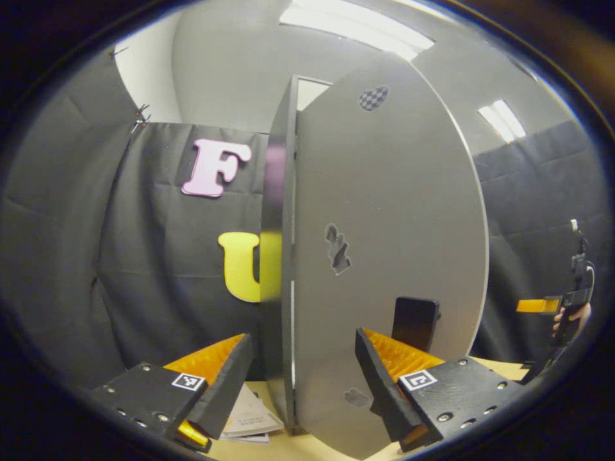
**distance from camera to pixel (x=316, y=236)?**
0.285 m

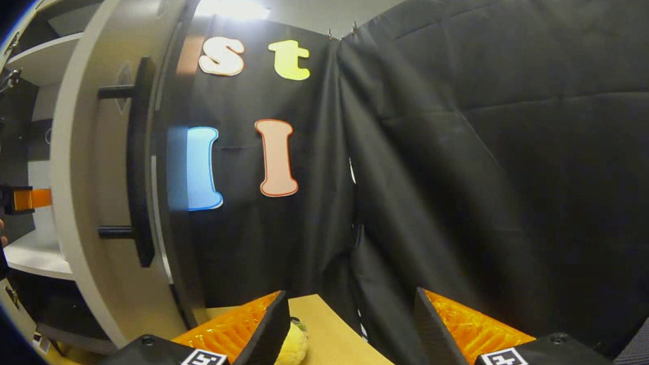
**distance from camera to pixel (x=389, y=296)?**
0.907 m

